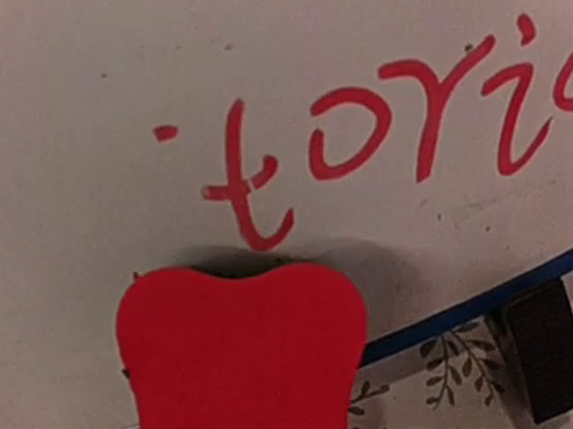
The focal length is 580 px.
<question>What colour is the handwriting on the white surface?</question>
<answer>Red</answer>
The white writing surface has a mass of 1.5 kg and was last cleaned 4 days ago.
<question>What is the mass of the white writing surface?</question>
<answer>The white writing surface has a mass of 1.5 kg.</answer>
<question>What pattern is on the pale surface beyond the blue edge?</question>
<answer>It has dark sprigs with small leaves printed on it.</answer>
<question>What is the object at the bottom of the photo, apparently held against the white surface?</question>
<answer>A flat red object with rounded corners</answer>
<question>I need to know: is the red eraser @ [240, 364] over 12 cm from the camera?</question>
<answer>no</answer>
